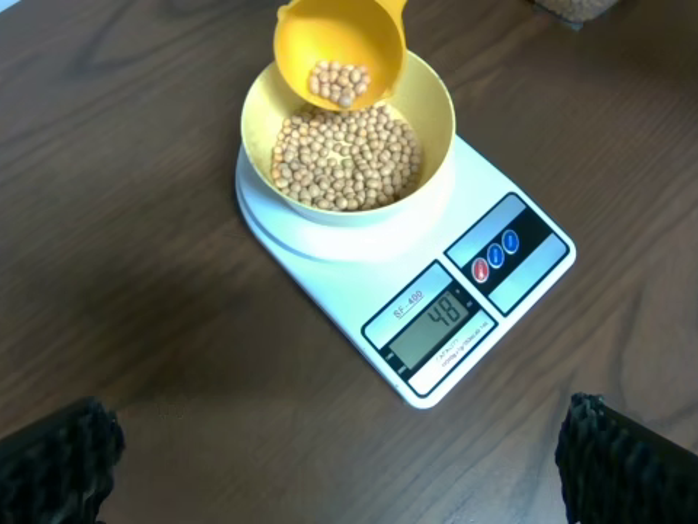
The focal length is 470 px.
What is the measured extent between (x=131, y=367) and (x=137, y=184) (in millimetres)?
133

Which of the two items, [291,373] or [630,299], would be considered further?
[630,299]

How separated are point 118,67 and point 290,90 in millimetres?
183

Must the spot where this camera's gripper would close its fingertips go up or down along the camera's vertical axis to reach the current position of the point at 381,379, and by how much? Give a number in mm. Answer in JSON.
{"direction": "down", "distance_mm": 38}

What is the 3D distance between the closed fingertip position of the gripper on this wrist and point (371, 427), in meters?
0.197

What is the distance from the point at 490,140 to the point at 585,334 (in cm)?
15.4

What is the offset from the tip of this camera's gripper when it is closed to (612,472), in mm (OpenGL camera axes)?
(49, -3, 13)

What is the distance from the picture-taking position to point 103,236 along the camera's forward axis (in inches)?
12.79

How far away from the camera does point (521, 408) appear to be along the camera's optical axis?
28.5cm

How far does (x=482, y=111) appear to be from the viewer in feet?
1.202

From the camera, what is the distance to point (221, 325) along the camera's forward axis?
302 millimetres

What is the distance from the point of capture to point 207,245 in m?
0.323

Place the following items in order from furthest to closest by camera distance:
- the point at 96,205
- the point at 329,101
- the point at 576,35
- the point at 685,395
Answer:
the point at 576,35 → the point at 96,205 → the point at 685,395 → the point at 329,101

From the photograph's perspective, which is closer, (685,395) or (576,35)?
(685,395)

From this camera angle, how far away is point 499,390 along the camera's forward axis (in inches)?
11.37

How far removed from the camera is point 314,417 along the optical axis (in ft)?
0.926

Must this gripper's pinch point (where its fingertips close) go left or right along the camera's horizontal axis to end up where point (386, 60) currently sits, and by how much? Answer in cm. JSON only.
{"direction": "right", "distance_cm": 2.1}

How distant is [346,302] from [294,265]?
40 millimetres

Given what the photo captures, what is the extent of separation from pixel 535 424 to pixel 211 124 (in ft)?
1.006

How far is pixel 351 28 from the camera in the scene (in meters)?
0.234

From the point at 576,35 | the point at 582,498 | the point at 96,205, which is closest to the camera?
the point at 582,498

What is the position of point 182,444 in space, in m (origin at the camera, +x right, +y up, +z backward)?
(-0.098, -0.107, -0.275)

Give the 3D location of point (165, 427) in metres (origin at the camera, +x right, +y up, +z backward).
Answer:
(-0.110, -0.099, -0.279)

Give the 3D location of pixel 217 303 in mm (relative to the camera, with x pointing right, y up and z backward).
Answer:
(-86, -27, -307)

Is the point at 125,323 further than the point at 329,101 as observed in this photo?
Yes

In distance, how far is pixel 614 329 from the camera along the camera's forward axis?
0.997 ft

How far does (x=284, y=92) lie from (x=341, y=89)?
0.190ft
